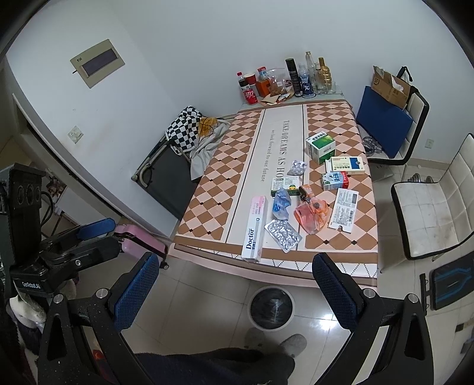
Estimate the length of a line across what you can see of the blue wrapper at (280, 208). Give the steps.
Real size ≈ 9.1 cm
Edge pixels: (279, 220), (284, 188)
Size in the image = sqrt((284 - 279)^2 + (220 - 188)^2) = 32 px
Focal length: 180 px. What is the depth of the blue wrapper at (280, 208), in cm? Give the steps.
Distance = focal length * real size / size in the image = 180 * 9.1 / 32 = 51.2 cm
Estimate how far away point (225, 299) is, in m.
1.120
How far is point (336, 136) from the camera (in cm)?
63.3
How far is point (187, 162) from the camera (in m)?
1.390
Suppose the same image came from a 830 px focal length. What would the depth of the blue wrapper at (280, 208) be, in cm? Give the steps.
Distance = focal length * real size / size in the image = 830 * 9.1 / 32 = 236.0 cm
